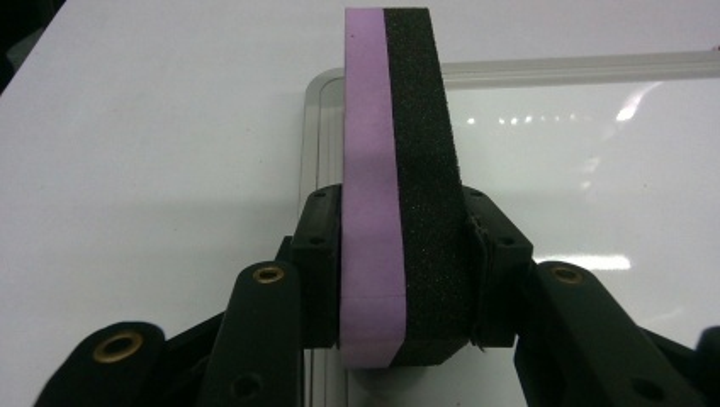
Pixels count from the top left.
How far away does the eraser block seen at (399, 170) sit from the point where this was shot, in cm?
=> Around 8.2 centimeters.
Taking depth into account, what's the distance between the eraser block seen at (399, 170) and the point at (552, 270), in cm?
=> Around 3.7 centimeters.
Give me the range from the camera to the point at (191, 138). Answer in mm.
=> Around 176 millimeters.
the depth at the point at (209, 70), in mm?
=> Around 200 millimeters.
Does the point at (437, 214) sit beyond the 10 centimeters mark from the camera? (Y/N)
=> N.
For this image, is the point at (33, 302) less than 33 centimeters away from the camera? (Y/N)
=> Y.
